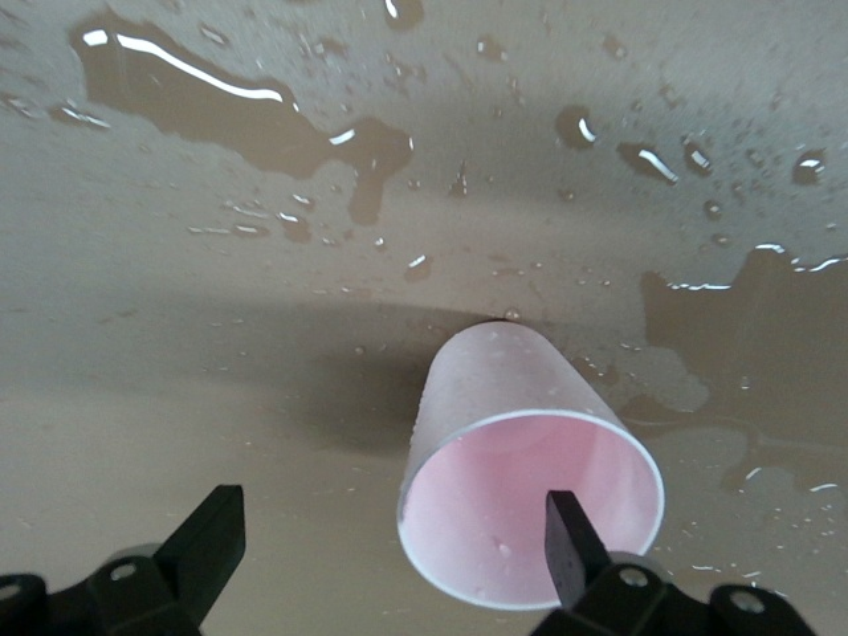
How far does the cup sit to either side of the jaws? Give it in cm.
4.6cm to the right
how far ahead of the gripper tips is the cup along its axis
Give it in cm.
5.7cm
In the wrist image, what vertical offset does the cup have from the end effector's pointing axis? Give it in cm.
1.2cm up
